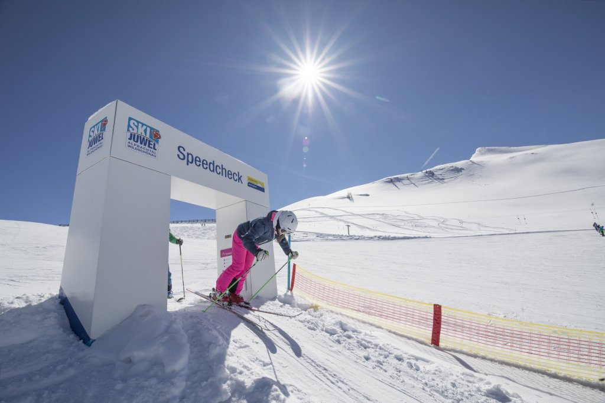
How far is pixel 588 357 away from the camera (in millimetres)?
4535

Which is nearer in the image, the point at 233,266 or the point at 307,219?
the point at 233,266

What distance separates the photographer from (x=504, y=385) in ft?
10.6

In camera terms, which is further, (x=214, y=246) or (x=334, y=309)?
(x=214, y=246)

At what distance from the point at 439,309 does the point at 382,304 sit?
2577mm

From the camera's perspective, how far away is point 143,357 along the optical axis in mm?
2551

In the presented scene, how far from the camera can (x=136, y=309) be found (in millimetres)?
3430

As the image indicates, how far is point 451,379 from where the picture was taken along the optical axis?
3.26 metres

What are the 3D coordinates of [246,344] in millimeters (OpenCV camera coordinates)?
(-773, 1975, 3377)

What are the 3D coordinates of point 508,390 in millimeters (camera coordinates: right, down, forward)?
(2594, 2378, 3064)

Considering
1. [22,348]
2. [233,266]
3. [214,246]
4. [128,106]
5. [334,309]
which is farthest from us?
[214,246]

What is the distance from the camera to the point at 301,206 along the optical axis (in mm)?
76312

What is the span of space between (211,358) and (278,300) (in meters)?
3.53

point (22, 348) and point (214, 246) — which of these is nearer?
point (22, 348)

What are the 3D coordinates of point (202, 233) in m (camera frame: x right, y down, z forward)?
(-12.32, 3.91, 30.20)

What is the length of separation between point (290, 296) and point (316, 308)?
36.0 inches

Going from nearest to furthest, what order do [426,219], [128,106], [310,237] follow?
[128,106], [310,237], [426,219]

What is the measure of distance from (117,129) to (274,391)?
4.08 m

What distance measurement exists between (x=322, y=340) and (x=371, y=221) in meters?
41.3

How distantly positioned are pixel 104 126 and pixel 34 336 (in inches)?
113

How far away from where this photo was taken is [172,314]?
11.6 ft

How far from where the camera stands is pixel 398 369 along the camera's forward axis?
11.2 ft

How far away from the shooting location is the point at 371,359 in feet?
11.8
